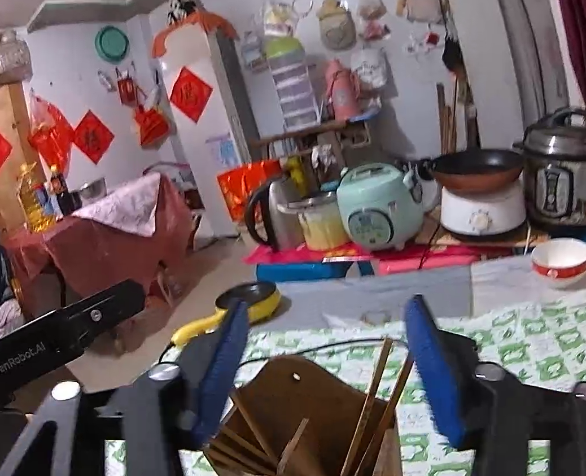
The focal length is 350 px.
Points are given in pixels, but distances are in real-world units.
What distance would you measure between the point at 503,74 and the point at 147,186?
2.17 metres

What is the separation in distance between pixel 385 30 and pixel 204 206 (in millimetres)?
1940

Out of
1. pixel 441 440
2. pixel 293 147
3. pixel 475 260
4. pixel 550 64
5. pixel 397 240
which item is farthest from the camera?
pixel 293 147

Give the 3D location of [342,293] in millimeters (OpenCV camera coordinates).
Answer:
(109, 125, 764)

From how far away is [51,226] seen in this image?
4.354ft

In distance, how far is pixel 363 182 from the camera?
85.9 cm

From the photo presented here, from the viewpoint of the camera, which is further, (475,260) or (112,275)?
(112,275)

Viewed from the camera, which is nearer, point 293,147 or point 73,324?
point 73,324

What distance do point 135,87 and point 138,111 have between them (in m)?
0.24

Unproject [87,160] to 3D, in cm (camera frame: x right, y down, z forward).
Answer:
(-163.3, -57.6, 233.8)

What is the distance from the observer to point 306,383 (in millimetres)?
244

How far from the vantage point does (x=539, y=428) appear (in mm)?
58

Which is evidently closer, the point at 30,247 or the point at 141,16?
the point at 30,247

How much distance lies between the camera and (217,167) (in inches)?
100.95

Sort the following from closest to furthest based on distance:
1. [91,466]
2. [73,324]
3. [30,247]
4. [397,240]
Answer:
1. [91,466]
2. [73,324]
3. [397,240]
4. [30,247]

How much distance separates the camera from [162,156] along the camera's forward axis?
3012 mm

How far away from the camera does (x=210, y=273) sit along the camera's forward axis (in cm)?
232.7

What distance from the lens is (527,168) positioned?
685mm

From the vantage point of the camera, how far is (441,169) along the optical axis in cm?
80.7

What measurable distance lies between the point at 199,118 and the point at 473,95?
1914mm

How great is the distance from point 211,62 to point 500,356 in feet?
7.93

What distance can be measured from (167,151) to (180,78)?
0.83 metres

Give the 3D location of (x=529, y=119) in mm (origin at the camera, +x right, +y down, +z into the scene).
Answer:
(1433, -709, 1668)
